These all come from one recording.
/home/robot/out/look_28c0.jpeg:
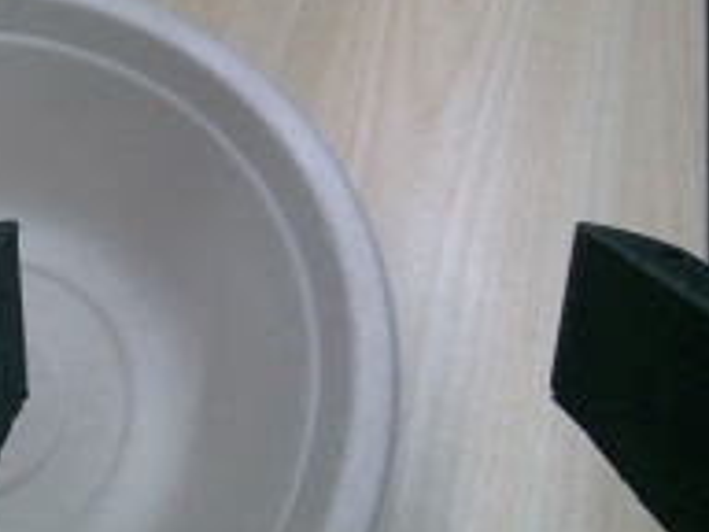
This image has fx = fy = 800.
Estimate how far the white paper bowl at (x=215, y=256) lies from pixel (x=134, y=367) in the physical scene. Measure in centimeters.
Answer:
about 3.0 centimeters
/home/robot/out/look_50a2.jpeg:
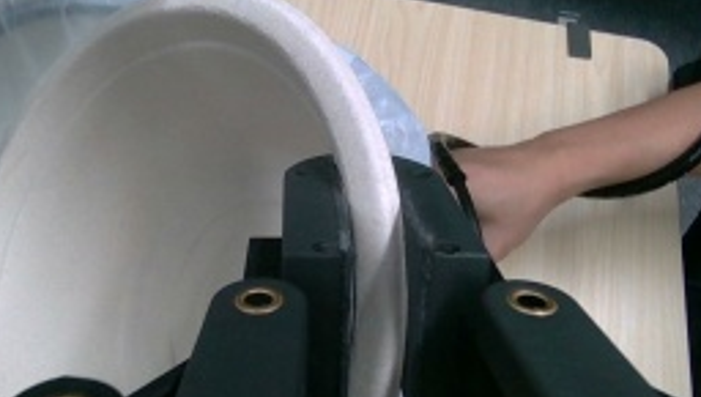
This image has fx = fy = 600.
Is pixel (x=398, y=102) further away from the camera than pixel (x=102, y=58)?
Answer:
yes
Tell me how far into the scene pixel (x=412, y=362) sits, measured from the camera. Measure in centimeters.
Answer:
about 8.3 centimeters
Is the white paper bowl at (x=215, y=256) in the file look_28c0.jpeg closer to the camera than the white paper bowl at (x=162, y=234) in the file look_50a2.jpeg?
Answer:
yes
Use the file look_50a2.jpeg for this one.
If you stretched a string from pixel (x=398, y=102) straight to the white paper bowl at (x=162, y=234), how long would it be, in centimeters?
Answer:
about 11.3 centimeters
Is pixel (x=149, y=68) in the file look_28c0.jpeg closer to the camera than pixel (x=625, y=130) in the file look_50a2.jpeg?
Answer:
yes
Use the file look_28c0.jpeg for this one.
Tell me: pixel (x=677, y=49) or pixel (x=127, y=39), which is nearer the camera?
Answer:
pixel (x=127, y=39)
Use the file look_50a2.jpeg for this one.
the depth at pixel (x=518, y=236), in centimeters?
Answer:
about 40.2 centimeters
